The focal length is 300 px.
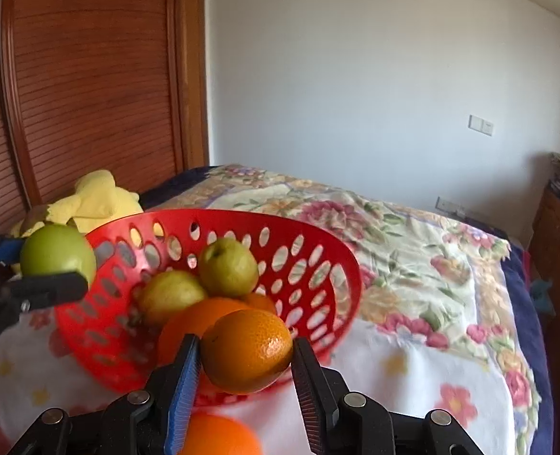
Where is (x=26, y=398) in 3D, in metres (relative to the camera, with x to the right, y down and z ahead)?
(-0.244, 0.159, 0.168)

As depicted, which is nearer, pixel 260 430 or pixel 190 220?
pixel 260 430

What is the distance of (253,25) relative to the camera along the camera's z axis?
5.675 feet

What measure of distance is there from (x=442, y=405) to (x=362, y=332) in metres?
0.119

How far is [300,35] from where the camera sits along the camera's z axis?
1.665 m

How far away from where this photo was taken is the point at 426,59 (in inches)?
56.17

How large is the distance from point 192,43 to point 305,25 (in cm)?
79.3

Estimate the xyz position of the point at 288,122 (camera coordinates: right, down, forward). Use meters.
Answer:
(0.074, -0.753, 2.024)

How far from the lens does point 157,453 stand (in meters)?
0.054

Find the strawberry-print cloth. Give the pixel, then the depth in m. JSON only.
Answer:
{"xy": [396, 380], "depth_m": 0.238}

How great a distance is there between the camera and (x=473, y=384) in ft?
0.761

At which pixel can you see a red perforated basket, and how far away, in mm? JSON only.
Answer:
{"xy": [329, 254], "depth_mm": 266}

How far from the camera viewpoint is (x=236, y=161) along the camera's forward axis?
2.356 metres

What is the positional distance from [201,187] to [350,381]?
1.076 meters

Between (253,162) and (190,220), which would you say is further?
(253,162)

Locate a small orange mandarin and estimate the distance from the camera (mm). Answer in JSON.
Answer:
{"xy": [248, 348], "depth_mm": 101}

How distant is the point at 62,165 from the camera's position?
725 millimetres

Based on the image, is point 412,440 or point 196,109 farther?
point 196,109

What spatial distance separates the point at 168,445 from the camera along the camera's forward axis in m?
0.057

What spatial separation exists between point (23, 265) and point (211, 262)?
0.164 meters
